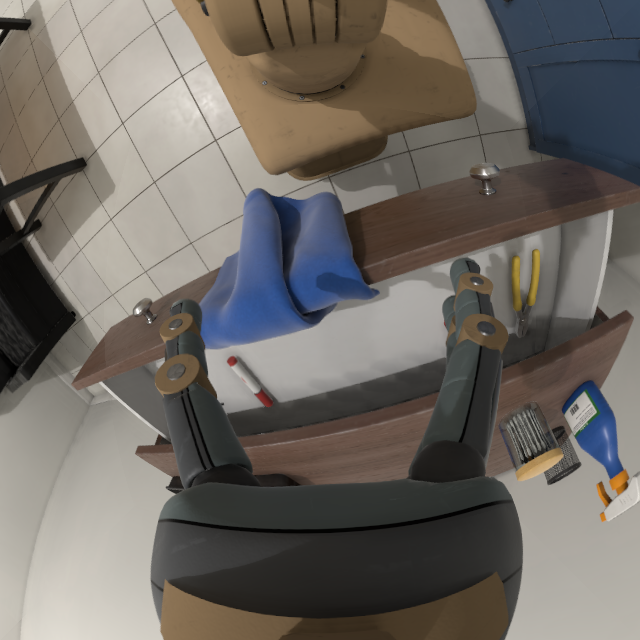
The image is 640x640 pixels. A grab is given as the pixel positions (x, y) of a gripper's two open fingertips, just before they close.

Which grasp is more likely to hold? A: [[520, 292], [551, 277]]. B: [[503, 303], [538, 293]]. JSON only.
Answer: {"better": "B", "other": "blocked"}

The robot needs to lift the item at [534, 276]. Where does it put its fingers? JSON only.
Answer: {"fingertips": [[502, 297], [540, 286]]}

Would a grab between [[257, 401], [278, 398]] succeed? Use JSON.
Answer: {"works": false, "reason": "off_balance"}

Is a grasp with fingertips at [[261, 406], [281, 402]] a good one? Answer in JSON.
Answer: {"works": false, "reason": "misses"}

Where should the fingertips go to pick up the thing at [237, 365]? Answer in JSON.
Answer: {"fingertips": [[244, 385], [266, 381]]}

